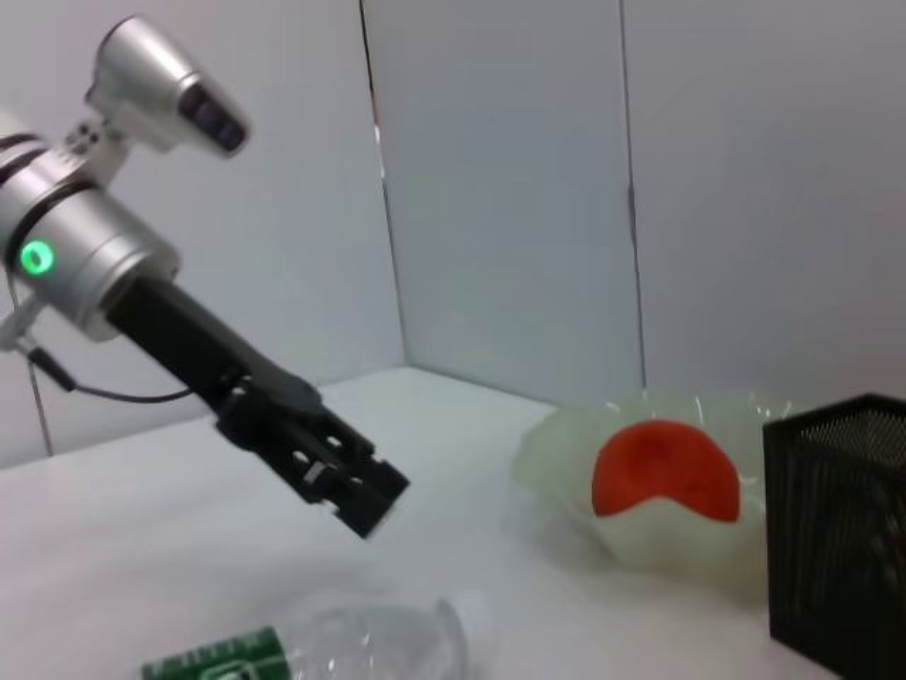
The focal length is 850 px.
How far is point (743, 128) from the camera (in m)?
0.58
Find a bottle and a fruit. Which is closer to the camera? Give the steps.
Bottle: pixel (365, 643), depth ≈ 44.5 cm
Fruit: pixel (653, 459), depth ≈ 50.7 cm
Comparison: 44.5 < 50.7
Closer: bottle
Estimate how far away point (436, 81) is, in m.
0.87
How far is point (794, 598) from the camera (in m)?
0.39
